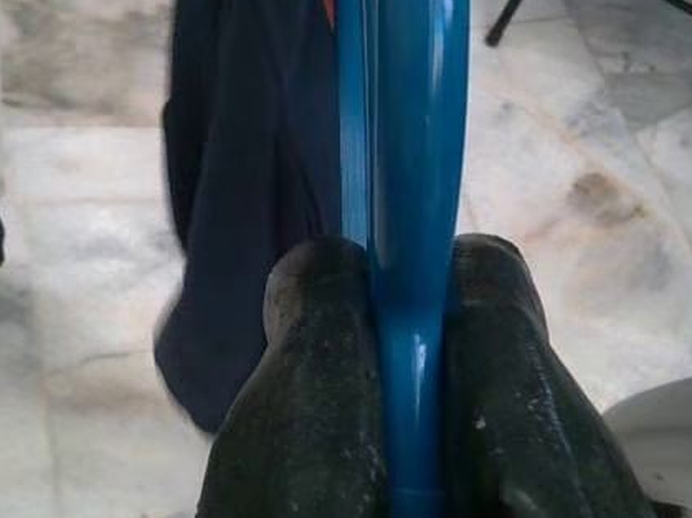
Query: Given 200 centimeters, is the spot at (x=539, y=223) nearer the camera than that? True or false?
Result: true
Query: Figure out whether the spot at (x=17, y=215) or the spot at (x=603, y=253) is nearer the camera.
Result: the spot at (x=17, y=215)
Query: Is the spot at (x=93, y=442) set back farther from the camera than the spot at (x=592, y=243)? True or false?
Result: false
